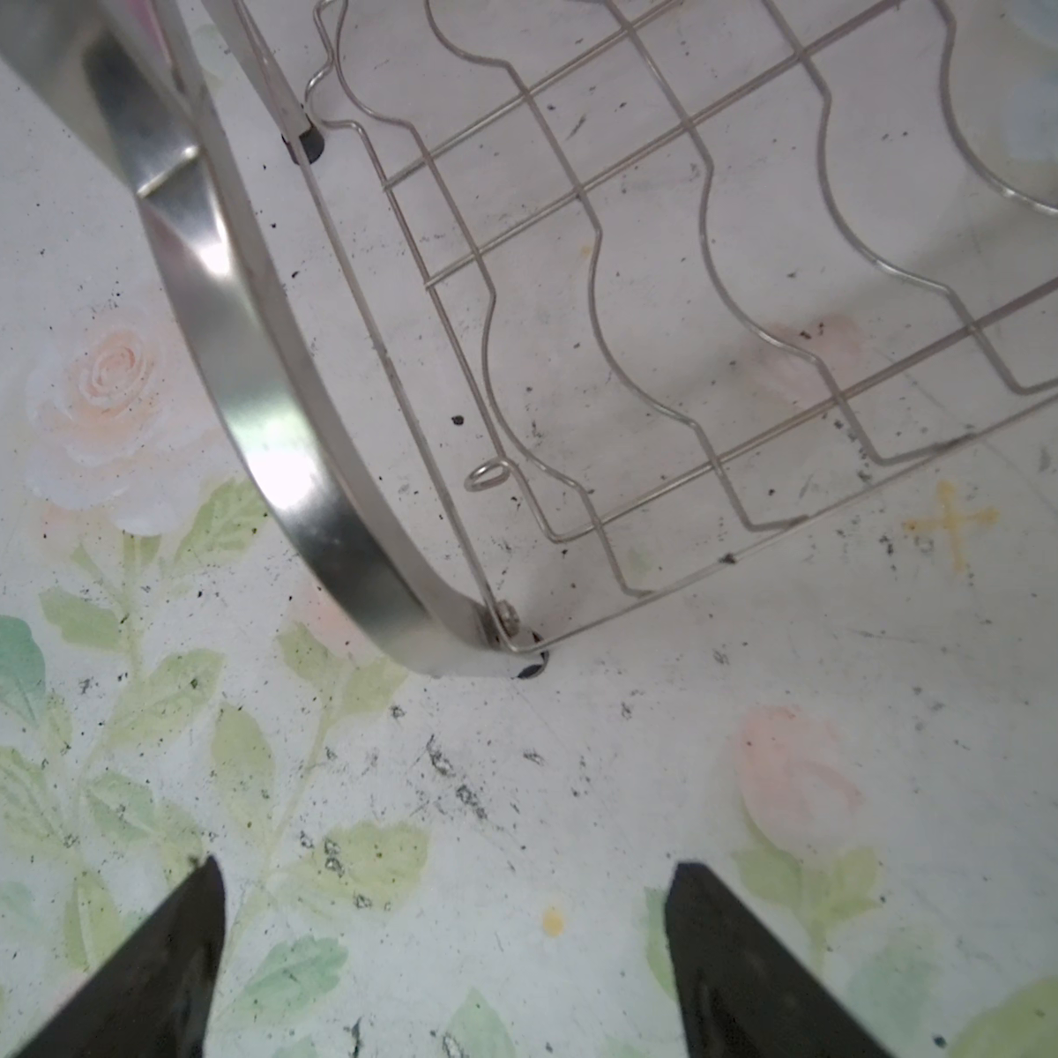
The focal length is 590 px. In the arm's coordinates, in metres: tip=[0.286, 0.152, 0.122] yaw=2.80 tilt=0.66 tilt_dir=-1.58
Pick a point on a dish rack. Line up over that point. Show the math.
Dish rack: at (731, 248)
Spot straight below the gripper: (524, 768)
Error right in the picture ~ 0.079 m
Error up in the picture ~ 0.170 m
Picture right, in the arm's axes = (cos(yaw), sin(yaw)) = (cos(2.80), sin(2.80)) = (-0.942, 0.335)
Picture up, in the arm's axes = (-sin(yaw), cos(yaw)) = (-0.335, -0.942)
Move = error right * picture right + error up * picture up = 0.079 * (-0.942, 0.335) + 0.170 * (-0.335, -0.942) = (-0.131, -0.134) m
Goal = tip + move = (0.286, 0.152) + (-0.131, -0.134) = (0.155, 0.018) m
Length of the move = sqrt((-0.131)**2 + (-0.134)**2) = 0.187 m
Lined up to begin with (within 0.02 m)? 0.187 >= 0.02, so no
